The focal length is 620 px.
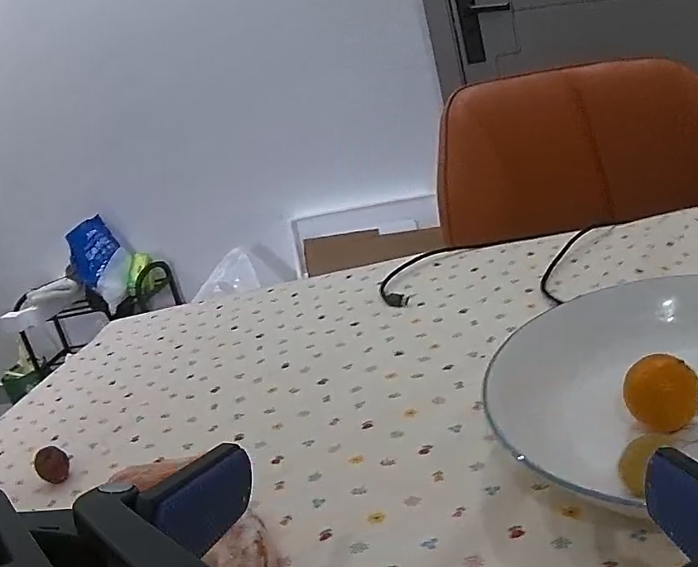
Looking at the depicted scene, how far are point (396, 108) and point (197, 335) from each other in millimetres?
1313

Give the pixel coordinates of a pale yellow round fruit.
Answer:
(634,458)

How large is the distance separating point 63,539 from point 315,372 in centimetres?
36.1

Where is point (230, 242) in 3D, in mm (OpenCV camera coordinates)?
(-388, -132, 1997)

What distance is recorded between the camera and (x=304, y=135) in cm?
182.5

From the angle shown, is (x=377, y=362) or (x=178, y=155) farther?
(x=178, y=155)

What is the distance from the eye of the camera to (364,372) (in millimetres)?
417

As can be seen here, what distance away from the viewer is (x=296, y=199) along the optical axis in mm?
1898

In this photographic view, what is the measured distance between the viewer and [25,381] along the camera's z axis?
6.915 feet

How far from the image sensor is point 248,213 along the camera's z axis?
1947mm

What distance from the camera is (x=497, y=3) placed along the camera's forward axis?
156.7 centimetres

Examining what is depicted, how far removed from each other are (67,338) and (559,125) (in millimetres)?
2121

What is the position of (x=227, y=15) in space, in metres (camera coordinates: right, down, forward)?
(-0.391, -0.809, 1.741)

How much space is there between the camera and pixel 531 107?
718mm

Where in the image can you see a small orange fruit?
[661,392]

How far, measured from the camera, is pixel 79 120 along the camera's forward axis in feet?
6.43

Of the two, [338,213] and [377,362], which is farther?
[338,213]

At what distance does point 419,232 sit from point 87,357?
129.9 centimetres

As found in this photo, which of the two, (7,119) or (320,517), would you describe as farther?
(7,119)
